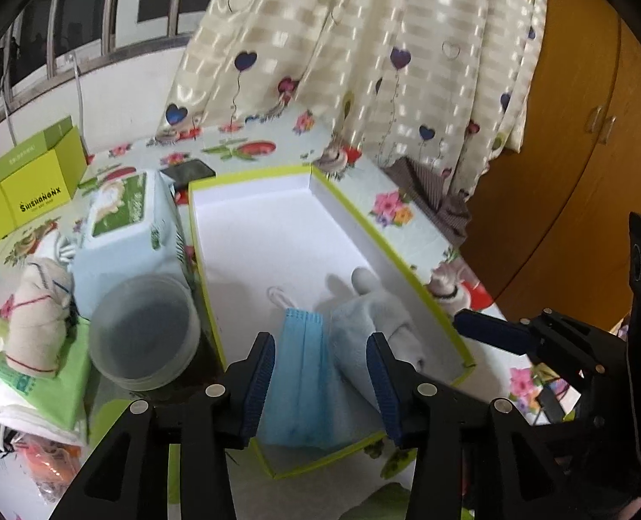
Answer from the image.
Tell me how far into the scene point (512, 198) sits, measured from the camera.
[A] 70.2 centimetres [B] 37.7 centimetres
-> [A]
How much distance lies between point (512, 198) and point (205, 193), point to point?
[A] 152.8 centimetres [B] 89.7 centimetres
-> [B]
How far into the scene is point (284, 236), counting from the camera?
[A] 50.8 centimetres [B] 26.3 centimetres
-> [B]
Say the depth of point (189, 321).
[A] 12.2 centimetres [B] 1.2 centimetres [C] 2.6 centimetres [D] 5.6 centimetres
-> [A]
